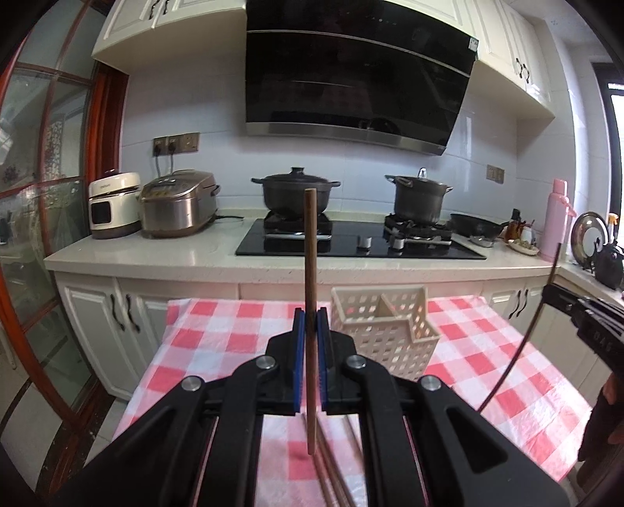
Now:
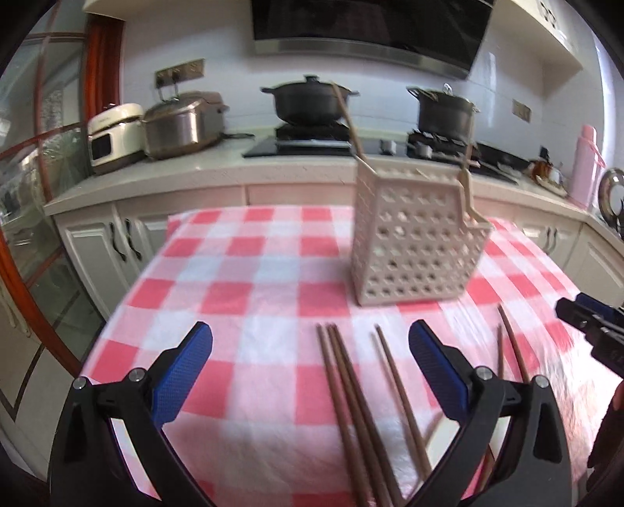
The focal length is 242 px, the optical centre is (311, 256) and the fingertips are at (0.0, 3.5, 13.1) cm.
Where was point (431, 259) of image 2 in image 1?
[388, 366]
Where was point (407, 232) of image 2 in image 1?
[368, 353]
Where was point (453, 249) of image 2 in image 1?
[406, 356]
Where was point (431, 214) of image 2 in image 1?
[386, 340]
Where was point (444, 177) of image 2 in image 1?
[404, 297]
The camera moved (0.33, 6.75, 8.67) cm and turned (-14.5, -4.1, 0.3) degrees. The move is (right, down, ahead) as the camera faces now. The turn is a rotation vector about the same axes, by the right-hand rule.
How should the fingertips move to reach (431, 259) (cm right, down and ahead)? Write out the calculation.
In image 1: (388, 366)
Lens distortion: too large to triangulate
Estimated depth ≈ 22.5 cm
Right of the camera ≈ 12.2 cm
Down from the camera ≈ 0.3 cm
Offset = (right, down, depth) − fingertips = (12.2, 0.3, 22.5) − (0.0, 3.5, 13.1) = (12.2, -3.2, 9.4) cm
Between the fingers? no
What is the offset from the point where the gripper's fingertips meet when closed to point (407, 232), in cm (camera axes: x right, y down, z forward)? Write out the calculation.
In image 1: (368, 353)
Lens distortion: too large to triangulate
Estimated depth ≈ 20.6 cm
Right of the camera ≈ 8.7 cm
Down from the camera ≈ -2.2 cm
Offset = (right, down, depth) − fingertips = (8.7, -2.2, 20.6) − (0.0, 3.5, 13.1) = (8.7, -5.7, 7.5) cm
Between the fingers? no
